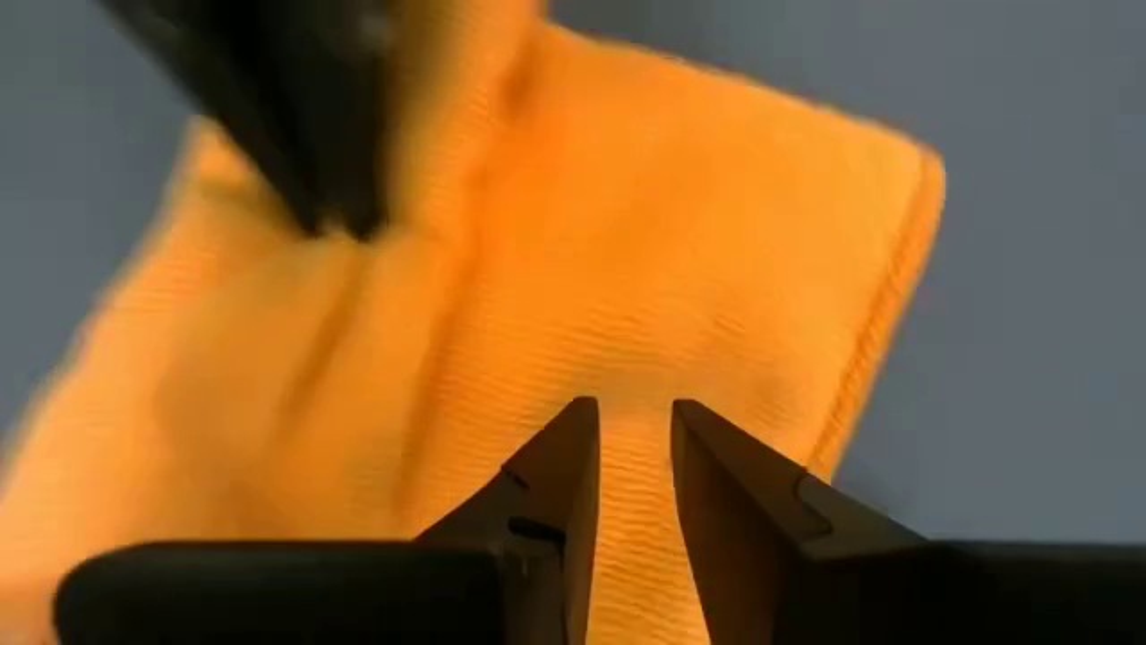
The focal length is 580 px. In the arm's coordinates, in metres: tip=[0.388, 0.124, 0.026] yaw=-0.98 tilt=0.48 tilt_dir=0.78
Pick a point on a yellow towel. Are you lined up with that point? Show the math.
Yellow towel: pixel (654, 242)
Spot straight below the gripper: (631, 419)
Gap right in the picture ~ 0.006 m
Gap up in the picture ~ 0.042 m
Picture right, in the arm's axes = (cos(yaw), sin(yaw)) = (cos(-0.98), sin(-0.98)) = (0.557, -0.830)
Picture up, in the arm's axes = (-sin(yaw), cos(yaw)) = (0.830, 0.557)
Move = gap right * picture right + gap up * picture up = 0.006 * (0.557, -0.830) + 0.042 * (0.830, 0.557) = (0.038, 0.018) m
Goal = tip + move = (0.388, 0.124) + (0.038, 0.018) = (0.426, 0.142) m
Length of the move = sqrt(0.038**2 + 0.018**2) = 0.042 m
Lined up (within 0.02 m)? 0.042 >= 0.02, so no
